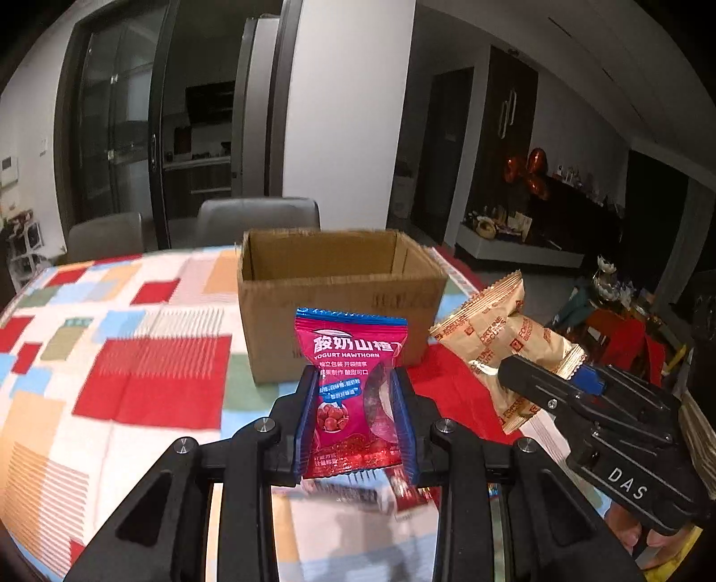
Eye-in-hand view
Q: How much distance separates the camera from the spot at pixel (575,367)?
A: Approx. 11.7 centimetres.
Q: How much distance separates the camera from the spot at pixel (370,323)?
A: Approx. 12.9 centimetres.
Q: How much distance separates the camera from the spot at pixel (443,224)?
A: Approx. 284.5 centimetres.
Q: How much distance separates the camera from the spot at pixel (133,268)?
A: Approx. 53.2 centimetres.
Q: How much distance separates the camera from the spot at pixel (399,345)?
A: Approx. 12.9 centimetres.
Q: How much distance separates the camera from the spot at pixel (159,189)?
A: Approx. 116.3 centimetres.
